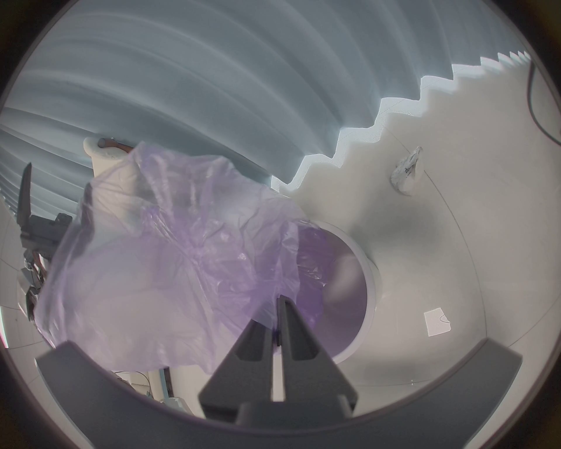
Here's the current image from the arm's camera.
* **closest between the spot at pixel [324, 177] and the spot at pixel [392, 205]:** The spot at pixel [392, 205]
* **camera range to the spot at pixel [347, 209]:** 44 cm
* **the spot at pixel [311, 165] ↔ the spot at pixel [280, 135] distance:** 18 cm
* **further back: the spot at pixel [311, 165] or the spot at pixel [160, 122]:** The spot at pixel [311, 165]
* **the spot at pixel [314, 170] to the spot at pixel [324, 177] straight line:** 7 cm
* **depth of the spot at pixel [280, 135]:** 51 cm
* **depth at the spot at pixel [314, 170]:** 58 cm
